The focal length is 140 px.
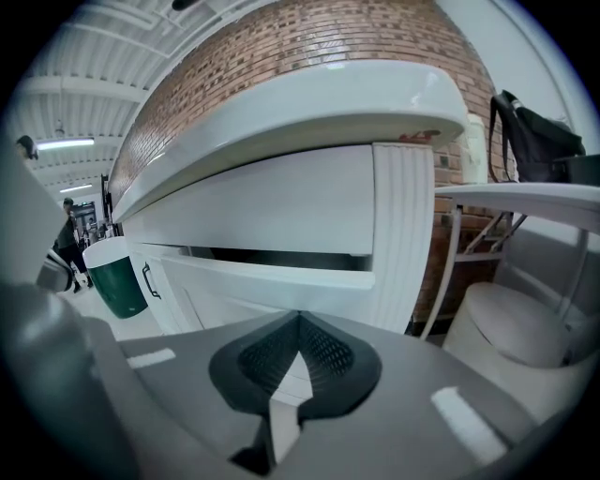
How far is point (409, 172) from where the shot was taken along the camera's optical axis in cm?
8.5

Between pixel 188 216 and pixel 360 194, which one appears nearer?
pixel 360 194

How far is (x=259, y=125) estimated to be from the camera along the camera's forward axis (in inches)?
3.08

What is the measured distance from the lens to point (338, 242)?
117mm

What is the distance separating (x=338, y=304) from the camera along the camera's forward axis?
0.335ft

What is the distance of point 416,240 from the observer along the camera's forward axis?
0.096 meters

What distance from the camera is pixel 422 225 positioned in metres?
0.092

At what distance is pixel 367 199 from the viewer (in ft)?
0.330

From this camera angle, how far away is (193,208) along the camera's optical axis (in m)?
0.162

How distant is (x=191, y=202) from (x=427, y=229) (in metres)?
0.261

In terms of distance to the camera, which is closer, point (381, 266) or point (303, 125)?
point (303, 125)

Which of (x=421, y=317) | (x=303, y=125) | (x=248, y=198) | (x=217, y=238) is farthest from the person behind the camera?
(x=421, y=317)

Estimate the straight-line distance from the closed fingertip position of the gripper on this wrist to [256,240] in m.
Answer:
0.074

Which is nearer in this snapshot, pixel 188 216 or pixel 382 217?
pixel 382 217

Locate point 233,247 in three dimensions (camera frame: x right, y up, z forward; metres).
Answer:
(-0.078, -0.009, 0.156)

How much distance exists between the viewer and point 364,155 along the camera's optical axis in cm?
9.2

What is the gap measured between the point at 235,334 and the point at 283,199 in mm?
106

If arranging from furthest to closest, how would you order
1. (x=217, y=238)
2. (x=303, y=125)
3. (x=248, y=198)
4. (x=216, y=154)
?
(x=217, y=238)
(x=248, y=198)
(x=216, y=154)
(x=303, y=125)

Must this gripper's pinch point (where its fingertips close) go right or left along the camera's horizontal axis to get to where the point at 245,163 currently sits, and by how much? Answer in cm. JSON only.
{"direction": "left", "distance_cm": 4.6}

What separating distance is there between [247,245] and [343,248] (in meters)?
0.099

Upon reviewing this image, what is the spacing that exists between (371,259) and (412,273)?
0.130 feet

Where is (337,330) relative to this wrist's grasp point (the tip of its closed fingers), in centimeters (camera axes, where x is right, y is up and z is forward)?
(2.9, -0.2, -3.1)

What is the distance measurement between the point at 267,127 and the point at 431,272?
0.790 m

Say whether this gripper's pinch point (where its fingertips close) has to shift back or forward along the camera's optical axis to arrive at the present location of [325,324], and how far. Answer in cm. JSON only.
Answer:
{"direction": "back", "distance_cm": 2.2}

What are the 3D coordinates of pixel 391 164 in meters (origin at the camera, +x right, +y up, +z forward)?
(0.068, 0.056, 0.088)

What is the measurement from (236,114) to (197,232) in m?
0.156

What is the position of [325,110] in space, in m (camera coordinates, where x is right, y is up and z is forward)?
(0.015, 0.076, 0.065)
